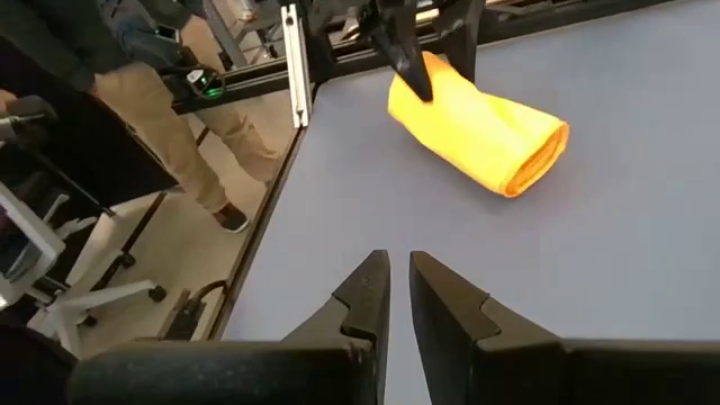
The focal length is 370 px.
> Estimate how far the cloth at (498, 138) sits to the left or right of the gripper tips. [centimetres]
I'd say 8.4 centimetres right.
> Vertically, in the gripper's view, how far is the cloth at (498, 138) from the jaws' center line (centimetres)?
0.9 centimetres up in the wrist view.
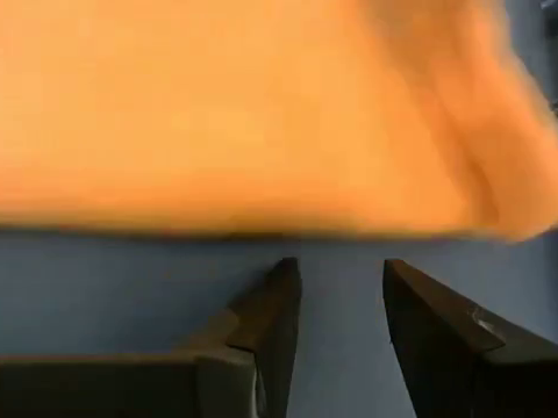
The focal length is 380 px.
> Estimate how far the cloth at (400, 151) sits to the left or right of the gripper tips. [centimetres]
I'd say 2.3 centimetres right.
> Vertically, in the gripper's view, how far is the cloth at (400, 151) from the jaws' center line (centimetres)?
3.1 centimetres up in the wrist view.
